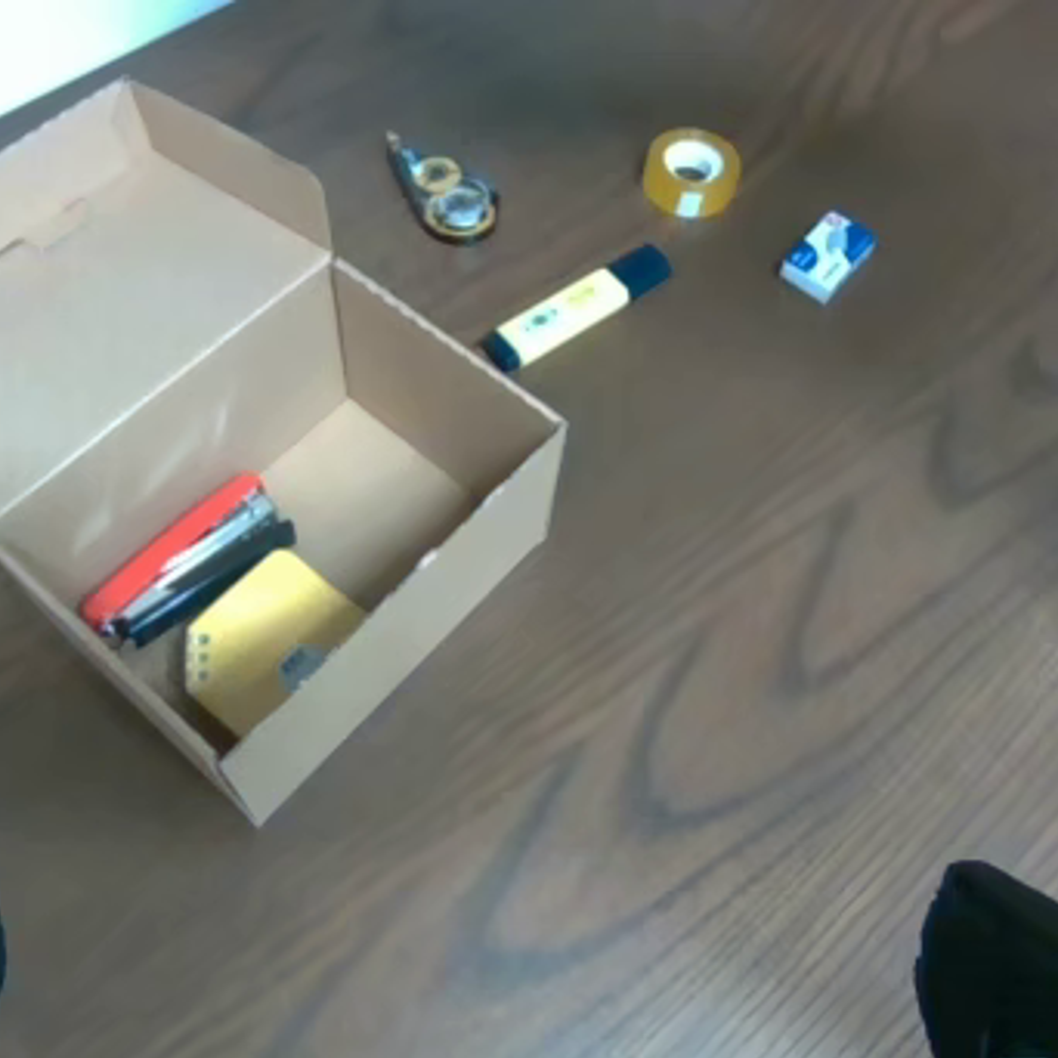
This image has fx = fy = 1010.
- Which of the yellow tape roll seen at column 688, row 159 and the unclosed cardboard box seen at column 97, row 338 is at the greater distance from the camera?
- The yellow tape roll
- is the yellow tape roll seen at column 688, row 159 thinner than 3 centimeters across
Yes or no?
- No
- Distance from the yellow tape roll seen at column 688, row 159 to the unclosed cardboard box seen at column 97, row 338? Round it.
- 37 centimeters
